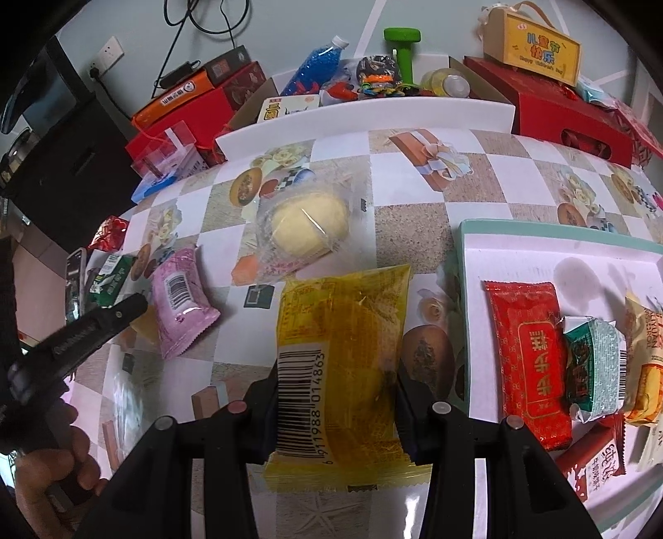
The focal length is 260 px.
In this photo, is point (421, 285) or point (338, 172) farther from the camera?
point (338, 172)

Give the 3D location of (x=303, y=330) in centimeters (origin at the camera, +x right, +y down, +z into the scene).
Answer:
(-1.3, 1.5, 9.9)

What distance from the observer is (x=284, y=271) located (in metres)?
0.197

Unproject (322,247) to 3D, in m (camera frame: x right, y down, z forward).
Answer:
(-0.009, -0.030, 0.171)

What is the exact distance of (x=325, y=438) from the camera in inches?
3.26

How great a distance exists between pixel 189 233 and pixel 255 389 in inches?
9.14

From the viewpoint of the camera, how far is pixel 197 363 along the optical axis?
17.8cm

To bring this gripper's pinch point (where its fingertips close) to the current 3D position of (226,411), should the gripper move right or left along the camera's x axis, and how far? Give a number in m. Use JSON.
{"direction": "left", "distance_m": 0.037}

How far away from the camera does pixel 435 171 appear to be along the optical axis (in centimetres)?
20.3

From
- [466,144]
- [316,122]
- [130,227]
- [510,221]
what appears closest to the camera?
[510,221]

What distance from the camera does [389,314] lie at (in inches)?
4.07

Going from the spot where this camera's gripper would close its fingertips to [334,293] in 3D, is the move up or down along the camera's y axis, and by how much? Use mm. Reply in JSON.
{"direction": "up", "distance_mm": 36}

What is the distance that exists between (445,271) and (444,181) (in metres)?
0.091

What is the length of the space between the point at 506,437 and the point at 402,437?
1.45 inches

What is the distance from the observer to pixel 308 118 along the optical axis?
0.845 ft

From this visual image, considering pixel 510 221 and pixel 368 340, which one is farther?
pixel 510 221

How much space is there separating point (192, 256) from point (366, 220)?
6.27 inches

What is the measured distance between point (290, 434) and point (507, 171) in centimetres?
27.5

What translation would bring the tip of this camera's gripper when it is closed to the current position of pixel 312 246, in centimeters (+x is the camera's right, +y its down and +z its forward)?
(-1.6, -6.7, 3.6)

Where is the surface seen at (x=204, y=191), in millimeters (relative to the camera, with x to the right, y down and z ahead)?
(-159, -121, 261)

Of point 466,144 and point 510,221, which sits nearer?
point 510,221

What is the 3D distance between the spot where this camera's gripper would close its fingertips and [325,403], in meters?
0.044

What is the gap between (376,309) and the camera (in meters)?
0.103

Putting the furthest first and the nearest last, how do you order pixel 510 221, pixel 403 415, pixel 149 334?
pixel 149 334
pixel 510 221
pixel 403 415

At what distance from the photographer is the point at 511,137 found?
0.678 feet

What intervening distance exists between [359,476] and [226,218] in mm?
249

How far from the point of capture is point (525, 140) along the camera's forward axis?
20.1cm
